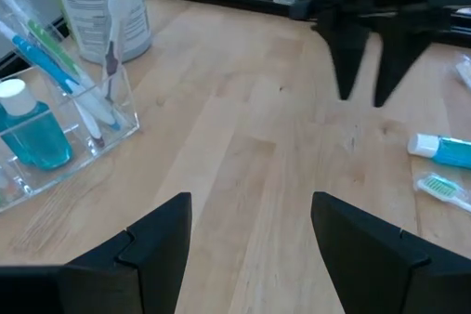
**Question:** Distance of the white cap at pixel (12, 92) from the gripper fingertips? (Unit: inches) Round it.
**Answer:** roughly 8in

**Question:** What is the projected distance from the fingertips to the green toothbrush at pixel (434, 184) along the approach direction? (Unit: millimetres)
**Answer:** 151mm along the approach axis.

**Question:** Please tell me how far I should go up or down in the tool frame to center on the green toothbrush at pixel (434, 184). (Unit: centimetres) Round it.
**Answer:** Move the gripper 7cm down.

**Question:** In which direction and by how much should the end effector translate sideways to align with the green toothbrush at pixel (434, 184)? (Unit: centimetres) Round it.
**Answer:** Probably 18cm right.

